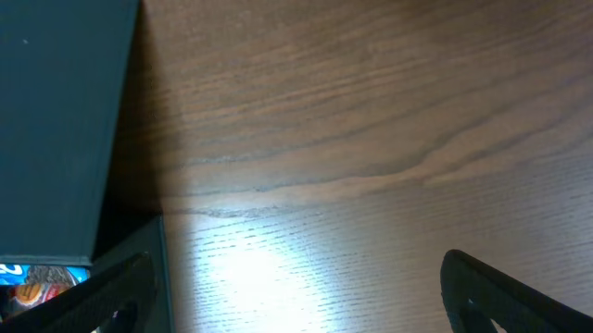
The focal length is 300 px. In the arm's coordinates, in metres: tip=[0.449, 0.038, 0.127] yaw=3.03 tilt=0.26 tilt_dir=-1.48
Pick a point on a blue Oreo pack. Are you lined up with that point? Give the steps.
Blue Oreo pack: at (17, 274)
Going straight down, the gripper lands at: (304, 180)
Offset right in the image ≈ -0.203 m
Offset up in the image ≈ -0.063 m
Image right, in the arm's axes = (cos(yaw), sin(yaw)) = (cos(3.03), sin(3.03)) = (-0.994, 0.111)
Image up, in the arm's axes = (-sin(yaw), cos(yaw)) = (-0.111, -0.994)
Move = offset right · image right + offset up · image up = -0.203 · (-0.994, 0.111) + (-0.063) · (-0.111, -0.994) = (0.209, 0.040) m
Target = tip + move = (0.449, 0.038) + (0.209, 0.040) = (0.658, 0.078) m
Length of the move = √(0.209² + 0.040²) = 0.213 m
Lined up (within 0.02 m)? 0.213 ≥ 0.02, so no
